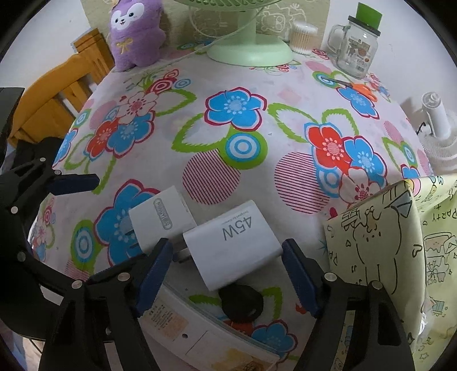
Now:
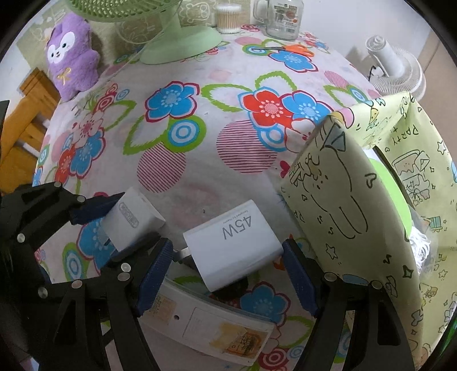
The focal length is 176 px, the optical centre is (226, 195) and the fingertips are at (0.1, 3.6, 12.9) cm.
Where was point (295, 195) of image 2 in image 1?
[339, 238]
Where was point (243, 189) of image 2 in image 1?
[289, 226]
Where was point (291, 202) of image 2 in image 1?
[331, 242]
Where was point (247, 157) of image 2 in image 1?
[301, 194]
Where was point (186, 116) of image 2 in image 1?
[249, 129]
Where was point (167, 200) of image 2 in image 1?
[210, 214]
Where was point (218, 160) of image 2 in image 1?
[272, 189]
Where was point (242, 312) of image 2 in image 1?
[250, 340]
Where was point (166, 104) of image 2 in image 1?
[229, 109]
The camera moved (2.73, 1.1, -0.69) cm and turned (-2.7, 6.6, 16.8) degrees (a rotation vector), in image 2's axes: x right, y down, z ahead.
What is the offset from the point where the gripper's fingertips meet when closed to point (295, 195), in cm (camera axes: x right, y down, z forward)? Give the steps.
Match in image 1: (339, 238)
Lens distortion: too large to triangulate
Depth by eye ~ 12.0 cm
Right of the camera ~ 4.9 cm
Down from the camera ~ 0.0 cm
From the fingertips = (right, down, depth) - fingertips = (4.9, 0.0, 12.0) - (0.1, 3.6, 12.9) = (4.8, -3.6, -0.9) cm
Between the fingers? no
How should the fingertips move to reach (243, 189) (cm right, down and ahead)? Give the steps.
Match in image 1: (289, 226)
Lens distortion: too large to triangulate
Depth by eye ~ 15.4 cm
Right of the camera = (x - centre x) * depth / focal length = (243 - 226) * 15.4 / 176 = 1.5 cm
Down from the camera = (y - centre y) * depth / focal length = (189 - 195) * 15.4 / 176 = -0.5 cm
From the fingertips = (right, down, depth) - fingertips = (1.5, -0.5, 15.4) - (0.1, 3.6, 12.9) = (1.4, -4.1, 2.5) cm
Between the fingers? no
